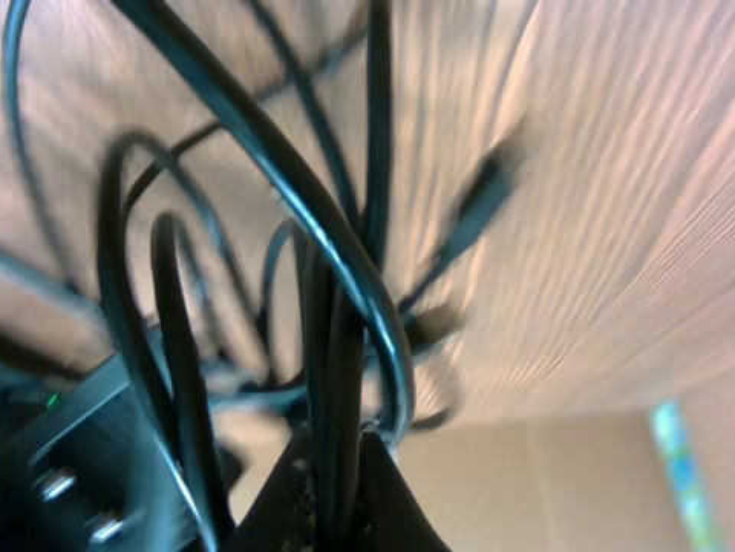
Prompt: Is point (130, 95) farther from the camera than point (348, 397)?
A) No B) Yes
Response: B

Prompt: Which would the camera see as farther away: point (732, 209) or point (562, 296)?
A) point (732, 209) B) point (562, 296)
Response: B

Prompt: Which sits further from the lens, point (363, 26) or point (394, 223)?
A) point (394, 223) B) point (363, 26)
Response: A

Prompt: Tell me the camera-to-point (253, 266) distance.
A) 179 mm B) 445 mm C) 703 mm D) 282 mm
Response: D

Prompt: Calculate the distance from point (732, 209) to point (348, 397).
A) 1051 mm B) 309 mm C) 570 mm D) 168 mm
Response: B

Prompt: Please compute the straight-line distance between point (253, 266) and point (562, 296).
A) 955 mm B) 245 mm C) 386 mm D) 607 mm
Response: B

